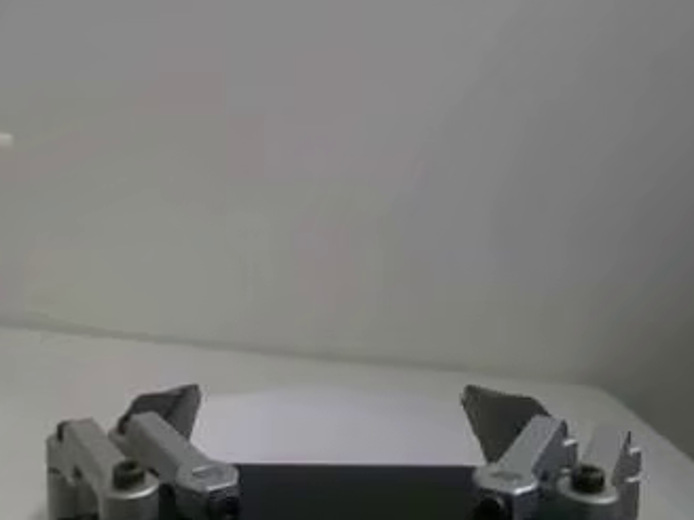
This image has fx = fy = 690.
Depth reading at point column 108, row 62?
about 63 cm
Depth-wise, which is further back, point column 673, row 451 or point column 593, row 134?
point column 593, row 134
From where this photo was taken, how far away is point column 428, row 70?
about 66 cm
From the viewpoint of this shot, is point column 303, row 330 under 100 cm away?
yes
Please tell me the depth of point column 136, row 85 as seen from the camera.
about 63 cm
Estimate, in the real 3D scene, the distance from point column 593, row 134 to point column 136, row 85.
about 44 cm
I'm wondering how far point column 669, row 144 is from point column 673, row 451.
about 29 cm
